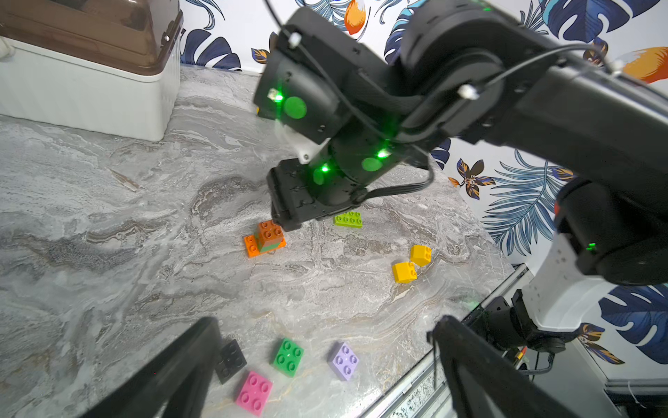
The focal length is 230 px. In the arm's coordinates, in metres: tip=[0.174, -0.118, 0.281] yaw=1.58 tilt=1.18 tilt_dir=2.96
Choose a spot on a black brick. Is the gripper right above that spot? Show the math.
Black brick: at (231, 360)
Where the gripper would land: (238, 373)
Error right in the image ≈ -0.013 m
Error up in the image ≈ 0.011 m
Image right, in the arm's axes = (cos(yaw), sin(yaw)) = (cos(1.58), sin(1.58)) = (-0.009, 1.000)
Image up, in the arm's axes = (-sin(yaw), cos(yaw)) = (-1.000, -0.009)
Move = error right × image right + error up × image up = -0.013 × (-0.009, 1.000) + 0.011 × (-1.000, -0.009) = (-0.011, -0.013) m
New position = tip + move = (0.174, -0.118) + (-0.011, -0.013) = (0.163, -0.131) m
Length of the move = √((-0.011)² + (-0.013)²) = 0.017 m
Lined up (within 0.02 m)? 0.017 < 0.02, so yes
